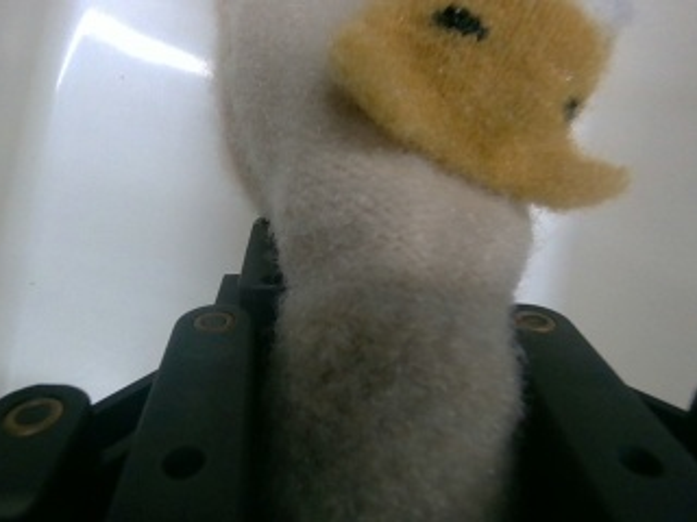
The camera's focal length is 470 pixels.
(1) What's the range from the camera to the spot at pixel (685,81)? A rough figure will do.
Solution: Approximately 8 inches.
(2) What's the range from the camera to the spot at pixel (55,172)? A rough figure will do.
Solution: Approximately 5 inches.
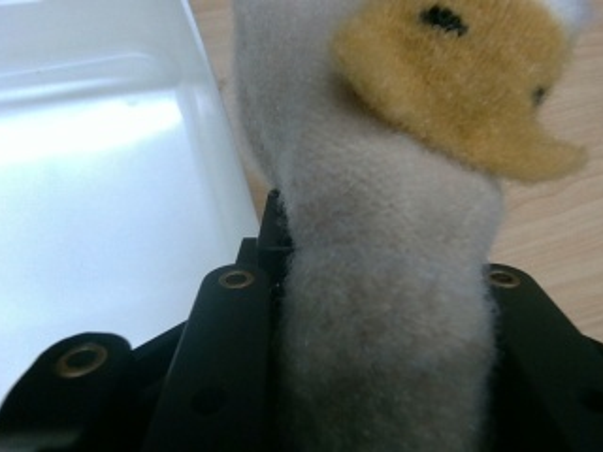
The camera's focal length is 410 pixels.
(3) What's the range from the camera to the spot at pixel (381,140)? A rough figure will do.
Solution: Approximately 3 inches.
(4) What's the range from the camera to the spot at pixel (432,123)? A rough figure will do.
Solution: Approximately 3 inches.
